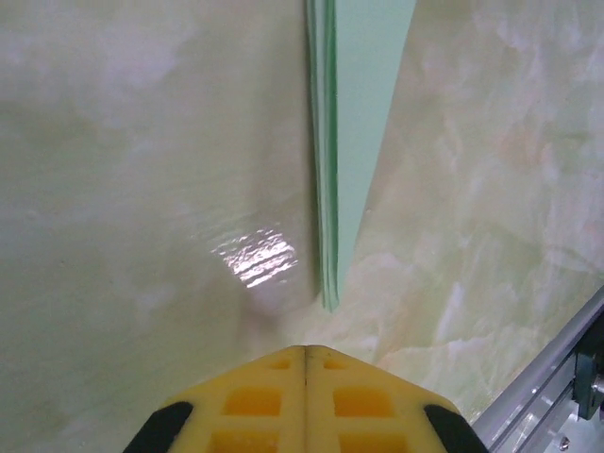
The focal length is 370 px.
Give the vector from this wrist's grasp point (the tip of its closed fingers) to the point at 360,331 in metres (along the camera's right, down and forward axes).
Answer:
(0.017, 0.003, 0.019)

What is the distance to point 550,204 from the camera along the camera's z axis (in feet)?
0.60

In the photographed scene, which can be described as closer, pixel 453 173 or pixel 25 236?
pixel 25 236

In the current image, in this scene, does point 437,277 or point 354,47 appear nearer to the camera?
point 354,47

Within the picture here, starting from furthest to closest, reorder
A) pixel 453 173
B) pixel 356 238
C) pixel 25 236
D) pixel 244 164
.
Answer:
pixel 453 173 → pixel 356 238 → pixel 244 164 → pixel 25 236

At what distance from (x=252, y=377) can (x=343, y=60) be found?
0.07 metres

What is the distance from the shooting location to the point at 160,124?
6.9 centimetres

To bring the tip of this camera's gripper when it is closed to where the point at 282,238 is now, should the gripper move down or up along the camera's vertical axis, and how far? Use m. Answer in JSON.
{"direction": "up", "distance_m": 0.027}

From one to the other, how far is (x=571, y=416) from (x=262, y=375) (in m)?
0.31

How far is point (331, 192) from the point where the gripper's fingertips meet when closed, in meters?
0.04

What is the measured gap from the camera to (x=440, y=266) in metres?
0.13

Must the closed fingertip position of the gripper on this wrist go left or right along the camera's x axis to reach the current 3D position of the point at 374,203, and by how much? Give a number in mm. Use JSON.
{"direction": "right", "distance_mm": 20}

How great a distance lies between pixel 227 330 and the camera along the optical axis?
8.6 cm

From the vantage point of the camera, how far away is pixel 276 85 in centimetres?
8.2

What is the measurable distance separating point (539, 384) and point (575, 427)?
4.42 inches

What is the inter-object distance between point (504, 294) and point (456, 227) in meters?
0.06

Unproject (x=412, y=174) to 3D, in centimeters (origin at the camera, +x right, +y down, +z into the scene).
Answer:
(3.4, -1.6, 11.5)

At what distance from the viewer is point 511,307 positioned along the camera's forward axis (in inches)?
7.00

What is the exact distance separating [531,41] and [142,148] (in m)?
0.15

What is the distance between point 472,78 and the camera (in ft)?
0.41

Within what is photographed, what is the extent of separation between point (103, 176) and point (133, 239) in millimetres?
13

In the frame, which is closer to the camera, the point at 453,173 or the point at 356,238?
the point at 356,238

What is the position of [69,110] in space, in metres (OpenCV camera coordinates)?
(-0.038, -0.019, 0.060)

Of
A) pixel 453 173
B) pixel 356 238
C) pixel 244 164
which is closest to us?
pixel 244 164

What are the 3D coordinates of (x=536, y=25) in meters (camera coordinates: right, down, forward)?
(0.091, -0.078, 0.142)

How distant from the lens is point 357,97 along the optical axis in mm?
94

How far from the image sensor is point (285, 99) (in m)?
0.08
